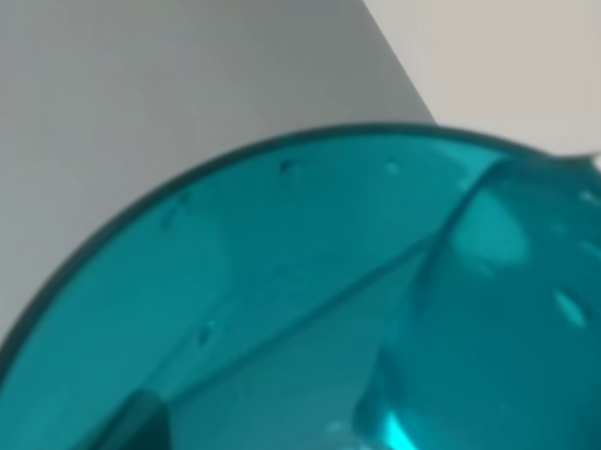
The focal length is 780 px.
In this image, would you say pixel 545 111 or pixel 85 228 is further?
pixel 85 228

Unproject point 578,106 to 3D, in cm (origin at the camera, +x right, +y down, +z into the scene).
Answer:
(9.9, -4.2, 27.4)

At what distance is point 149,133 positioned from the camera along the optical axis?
0.432 m

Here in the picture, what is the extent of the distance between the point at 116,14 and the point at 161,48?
0.029 meters

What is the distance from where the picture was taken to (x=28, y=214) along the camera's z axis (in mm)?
405

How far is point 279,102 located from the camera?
0.459 metres

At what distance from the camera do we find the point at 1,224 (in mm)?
400

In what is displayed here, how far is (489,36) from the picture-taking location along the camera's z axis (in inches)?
11.79

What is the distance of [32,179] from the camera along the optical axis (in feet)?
1.336

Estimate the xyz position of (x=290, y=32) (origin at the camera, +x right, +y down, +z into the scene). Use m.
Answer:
(-0.006, -0.115, 0.466)

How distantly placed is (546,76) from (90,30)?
0.828 ft

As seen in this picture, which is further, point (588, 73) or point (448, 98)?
point (448, 98)

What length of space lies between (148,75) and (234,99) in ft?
0.162

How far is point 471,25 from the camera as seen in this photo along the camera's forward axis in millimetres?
306

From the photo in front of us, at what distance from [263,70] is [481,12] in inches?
7.28

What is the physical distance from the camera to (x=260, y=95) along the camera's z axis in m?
0.456
